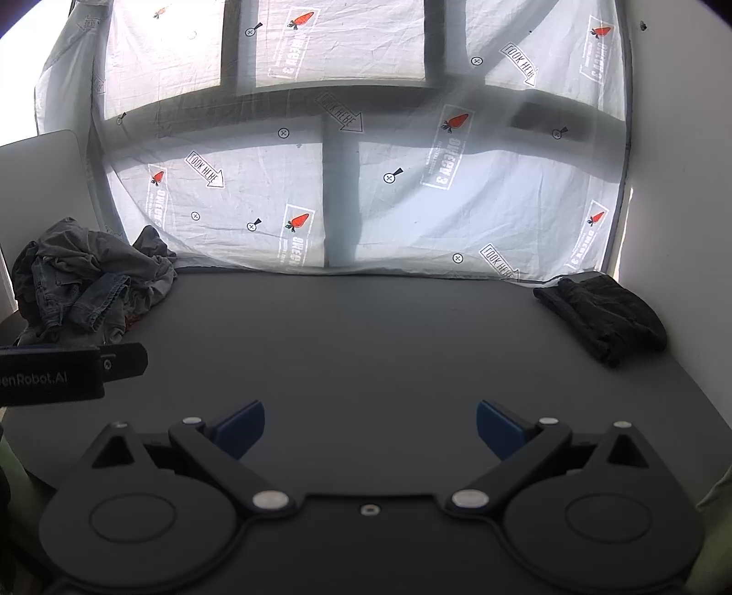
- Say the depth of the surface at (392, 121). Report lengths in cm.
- The camera is 75.5 centimeters from the surface at (392, 121).
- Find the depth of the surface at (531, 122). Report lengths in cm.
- Roughly 72.0 centimeters from the viewpoint.
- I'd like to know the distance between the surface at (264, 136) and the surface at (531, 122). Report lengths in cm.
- That's roughly 70.7 centimeters.
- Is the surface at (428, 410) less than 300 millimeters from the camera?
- no
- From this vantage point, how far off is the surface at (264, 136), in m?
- Roughly 0.782 meters.
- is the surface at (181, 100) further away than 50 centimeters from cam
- yes
